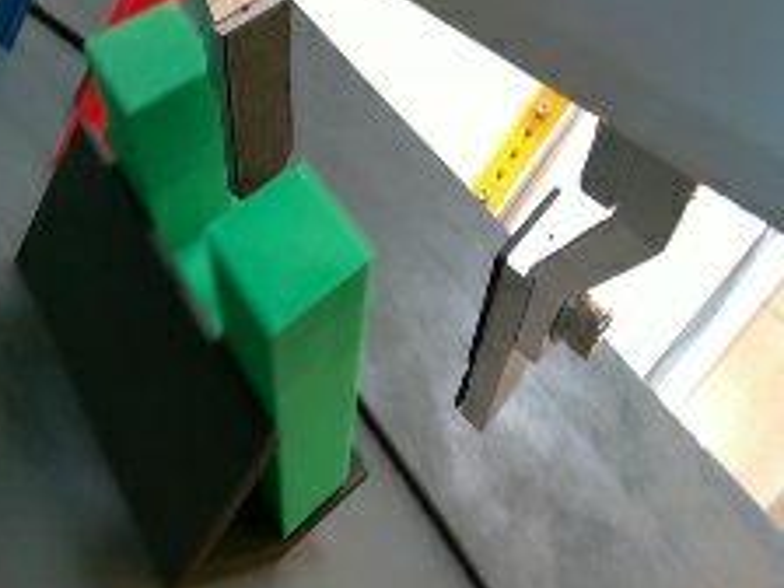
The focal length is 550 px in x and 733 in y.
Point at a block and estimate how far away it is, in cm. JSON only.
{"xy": [295, 267], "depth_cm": 13.0}
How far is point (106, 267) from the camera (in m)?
0.180
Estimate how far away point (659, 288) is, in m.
0.475
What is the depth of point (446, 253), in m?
0.459
